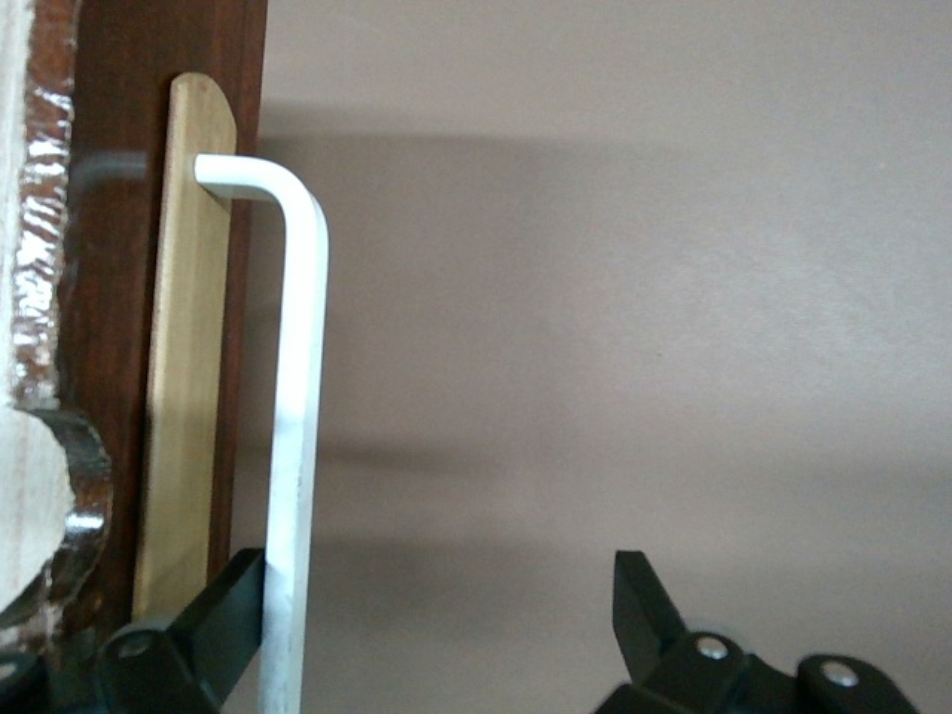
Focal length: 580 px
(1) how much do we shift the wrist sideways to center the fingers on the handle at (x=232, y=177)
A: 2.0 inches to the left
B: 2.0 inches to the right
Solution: A: 2.0 inches to the left
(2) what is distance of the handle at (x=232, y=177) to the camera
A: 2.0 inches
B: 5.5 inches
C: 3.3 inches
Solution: B: 5.5 inches
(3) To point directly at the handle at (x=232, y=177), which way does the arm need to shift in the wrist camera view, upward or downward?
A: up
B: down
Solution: A: up
